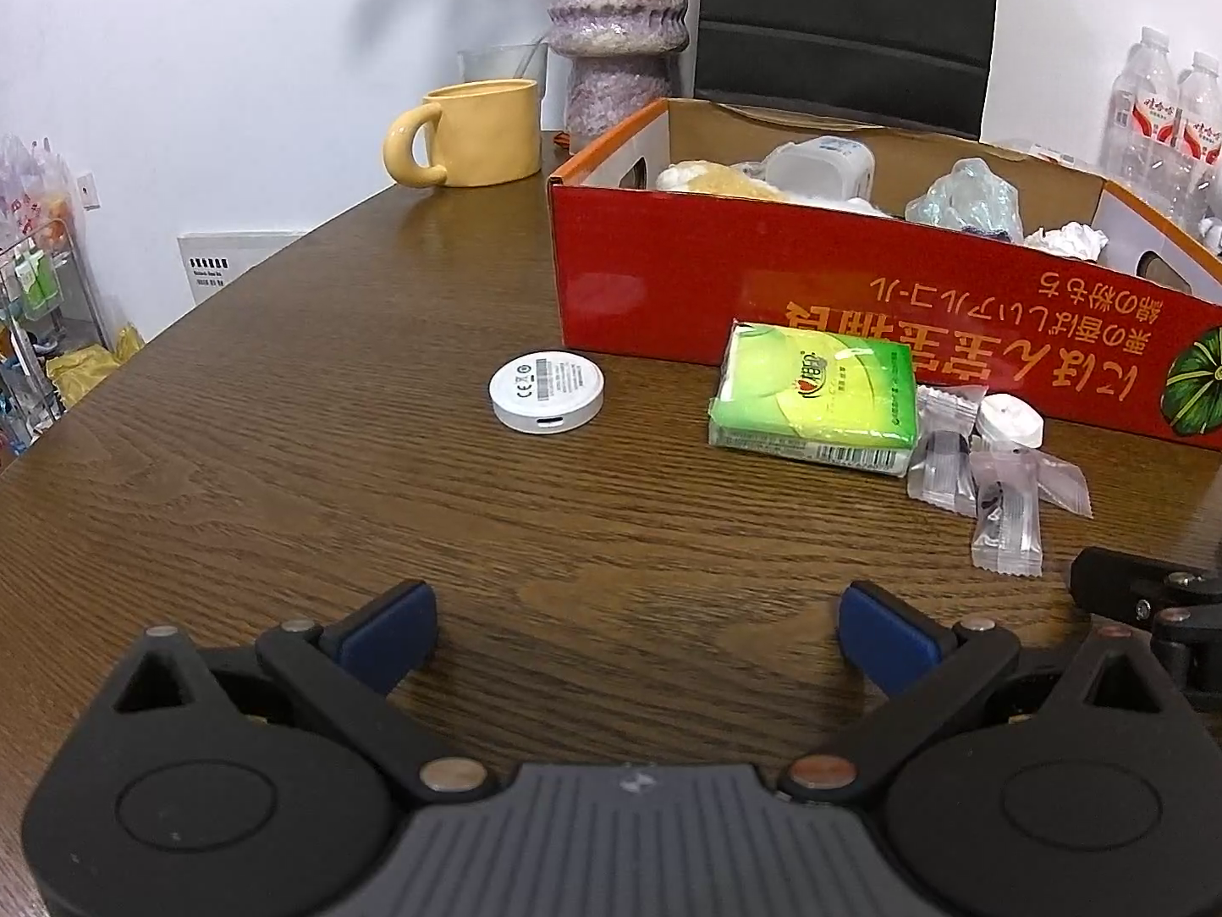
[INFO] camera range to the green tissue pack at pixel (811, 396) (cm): 20
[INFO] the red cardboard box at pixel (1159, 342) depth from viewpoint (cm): 19
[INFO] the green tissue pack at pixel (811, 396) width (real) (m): 0.06
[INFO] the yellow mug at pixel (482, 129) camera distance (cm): 43
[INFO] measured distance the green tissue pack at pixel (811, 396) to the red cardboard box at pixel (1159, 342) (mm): 154
